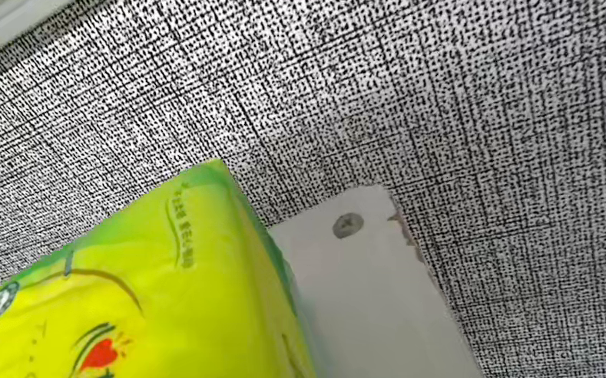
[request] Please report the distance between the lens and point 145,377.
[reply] Around 9.4 centimeters
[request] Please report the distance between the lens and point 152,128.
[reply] Around 35.9 centimeters
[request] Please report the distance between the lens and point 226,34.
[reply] Around 31.3 centimeters
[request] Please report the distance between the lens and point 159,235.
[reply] Around 12.7 centimeters
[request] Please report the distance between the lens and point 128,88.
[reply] Around 33.9 centimeters
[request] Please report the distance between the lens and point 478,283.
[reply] Around 43.2 centimeters
